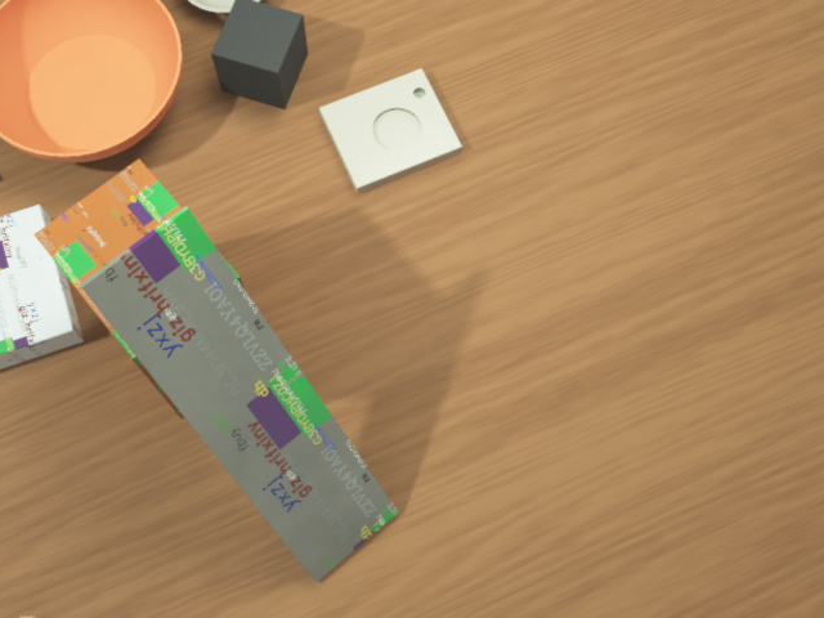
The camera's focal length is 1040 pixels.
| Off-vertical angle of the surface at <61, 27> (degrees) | 46 |
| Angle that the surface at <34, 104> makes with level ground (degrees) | 0 |
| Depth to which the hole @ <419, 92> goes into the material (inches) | 0.2 |
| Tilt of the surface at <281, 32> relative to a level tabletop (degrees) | 0 |
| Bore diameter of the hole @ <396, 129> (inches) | 1.4 |
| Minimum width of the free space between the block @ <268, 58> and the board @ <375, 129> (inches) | 1.0 |
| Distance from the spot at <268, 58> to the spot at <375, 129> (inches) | 3.7 |
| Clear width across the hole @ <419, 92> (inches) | 0.4 |
